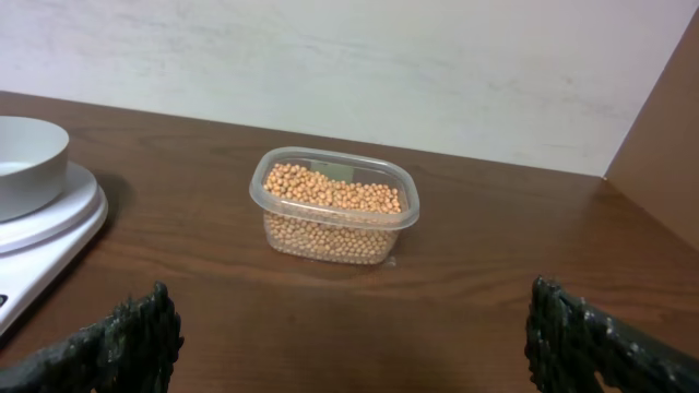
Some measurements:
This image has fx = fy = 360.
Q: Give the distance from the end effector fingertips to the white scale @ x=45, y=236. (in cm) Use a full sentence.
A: The straight-line distance between the gripper tips and the white scale @ x=45, y=236 is 29.7 cm.
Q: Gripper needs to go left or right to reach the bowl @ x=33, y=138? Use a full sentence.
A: To center on the bowl @ x=33, y=138, the arm must translate left.
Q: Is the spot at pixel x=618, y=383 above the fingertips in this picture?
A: No.
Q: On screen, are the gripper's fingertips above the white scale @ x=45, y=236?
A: No.
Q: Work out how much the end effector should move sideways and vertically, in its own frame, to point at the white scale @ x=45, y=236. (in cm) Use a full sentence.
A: The alignment correction needed for the white scale @ x=45, y=236 in the gripper frame is 23.7 cm to the left and 7.3 cm down.
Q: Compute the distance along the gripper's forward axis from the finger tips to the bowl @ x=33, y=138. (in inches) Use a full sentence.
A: Ignoring sideways offset, the bowl @ x=33, y=138 is ahead of the fingertips along the approach axis by 9.3 in.
